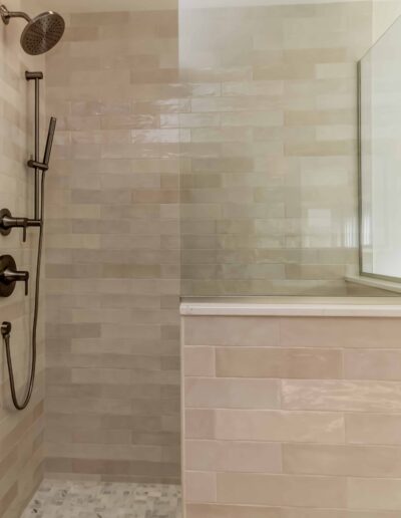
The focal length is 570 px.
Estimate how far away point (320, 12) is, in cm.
237.1
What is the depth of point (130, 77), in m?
2.876
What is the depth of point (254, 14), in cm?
238.7
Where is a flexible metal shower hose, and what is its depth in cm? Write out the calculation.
Position in the image: (34, 318)
Endpoints: (18, 409), (44, 172)
Size in pixels = sqrt((44 - 18)**2 + (409 - 172)**2) = 238 px
Actual size ~ 110.0 cm
Depth = focal length * actual size / size in pixels = 570 * 110.0 / 238 = 263.4 cm
